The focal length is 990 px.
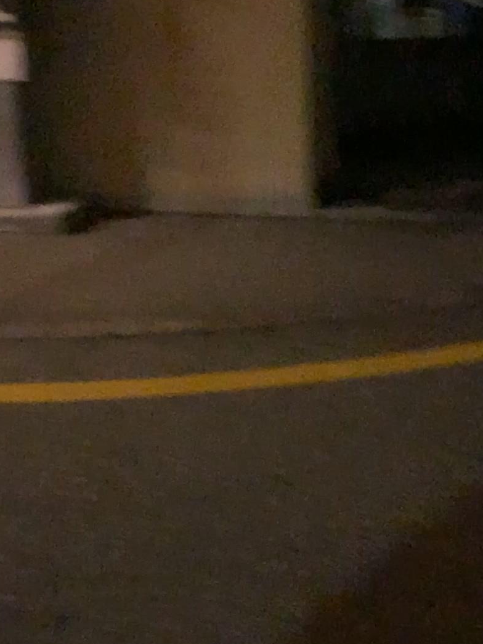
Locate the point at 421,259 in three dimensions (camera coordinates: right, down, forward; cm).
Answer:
(90, -31, 491)

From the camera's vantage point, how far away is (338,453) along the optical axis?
311cm

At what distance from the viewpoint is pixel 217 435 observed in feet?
10.6

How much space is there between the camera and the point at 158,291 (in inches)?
177

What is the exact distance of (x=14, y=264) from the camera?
15.9 ft

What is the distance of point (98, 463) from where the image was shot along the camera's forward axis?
3.06m

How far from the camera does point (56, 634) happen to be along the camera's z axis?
2296mm

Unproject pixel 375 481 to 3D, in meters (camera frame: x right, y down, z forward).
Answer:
(0.40, 0.47, 2.95)

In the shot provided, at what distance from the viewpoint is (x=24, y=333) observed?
404 cm

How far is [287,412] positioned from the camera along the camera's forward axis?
3.39 meters

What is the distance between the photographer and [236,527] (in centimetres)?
271

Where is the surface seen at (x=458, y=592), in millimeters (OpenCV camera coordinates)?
(527, 656, 2441)
